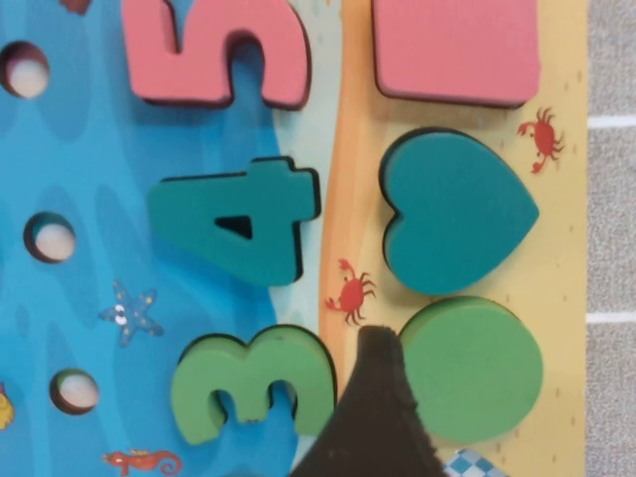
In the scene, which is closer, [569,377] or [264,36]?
[264,36]

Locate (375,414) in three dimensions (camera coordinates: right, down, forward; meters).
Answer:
(0.007, 0.022, 0.079)

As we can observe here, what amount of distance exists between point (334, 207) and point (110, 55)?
0.061 m

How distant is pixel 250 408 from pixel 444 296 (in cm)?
5.3

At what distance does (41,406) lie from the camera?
152 mm

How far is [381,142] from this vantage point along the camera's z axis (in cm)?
13.8

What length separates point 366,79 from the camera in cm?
13.6

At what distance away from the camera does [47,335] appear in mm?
148

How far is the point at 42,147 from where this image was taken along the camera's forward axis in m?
0.140

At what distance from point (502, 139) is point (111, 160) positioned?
0.294 ft

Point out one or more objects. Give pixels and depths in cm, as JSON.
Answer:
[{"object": "teal heart", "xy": [453, 214], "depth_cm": 13.4}]

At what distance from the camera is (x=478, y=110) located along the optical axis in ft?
0.452

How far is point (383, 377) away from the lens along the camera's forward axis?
0.091 metres

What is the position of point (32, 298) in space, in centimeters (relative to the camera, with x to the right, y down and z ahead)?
(-6.9, 1.3, 14.6)

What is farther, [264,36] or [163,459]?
[163,459]

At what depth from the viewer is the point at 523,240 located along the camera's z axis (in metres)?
0.142

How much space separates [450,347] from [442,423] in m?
0.019
